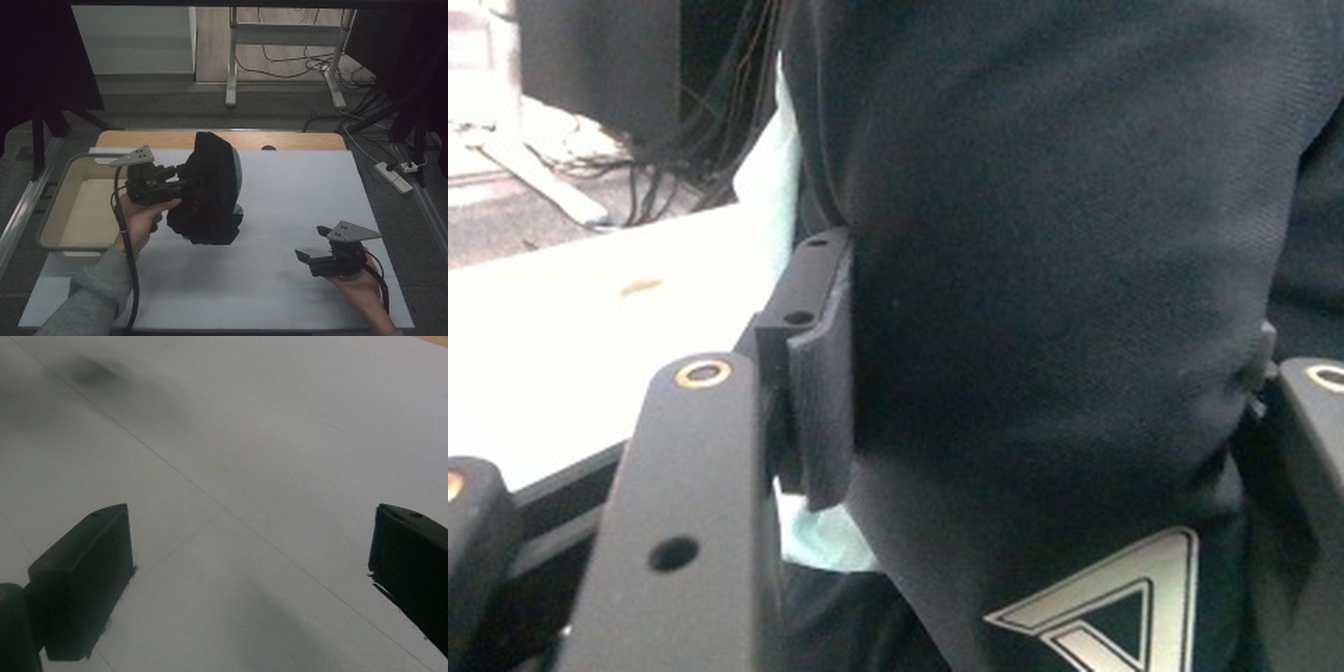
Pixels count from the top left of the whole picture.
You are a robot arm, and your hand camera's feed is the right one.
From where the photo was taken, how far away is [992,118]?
76 mm

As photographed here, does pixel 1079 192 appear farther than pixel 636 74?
No

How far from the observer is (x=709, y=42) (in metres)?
1.83

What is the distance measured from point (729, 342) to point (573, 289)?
12.2 centimetres

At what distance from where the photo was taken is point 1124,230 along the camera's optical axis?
0.242ft

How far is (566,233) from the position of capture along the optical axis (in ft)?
5.47

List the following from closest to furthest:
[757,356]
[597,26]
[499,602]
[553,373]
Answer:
[499,602], [757,356], [553,373], [597,26]

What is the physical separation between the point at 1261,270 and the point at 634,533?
0.255 feet

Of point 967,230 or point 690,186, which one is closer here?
point 967,230

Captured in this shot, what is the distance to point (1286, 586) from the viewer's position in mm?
68

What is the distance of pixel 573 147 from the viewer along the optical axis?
204.5cm

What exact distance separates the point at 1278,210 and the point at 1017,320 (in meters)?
0.04

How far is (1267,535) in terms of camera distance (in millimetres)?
73

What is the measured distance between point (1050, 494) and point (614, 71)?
6.762ft

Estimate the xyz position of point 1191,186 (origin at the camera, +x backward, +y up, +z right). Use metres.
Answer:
(-0.072, 0.019, 0.037)

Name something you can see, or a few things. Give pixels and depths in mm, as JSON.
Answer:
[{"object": "cloth", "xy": [1077, 281], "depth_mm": 76}]

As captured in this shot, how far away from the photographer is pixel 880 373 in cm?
9.5

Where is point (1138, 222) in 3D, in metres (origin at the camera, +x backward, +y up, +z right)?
(-0.073, 0.014, 0.030)
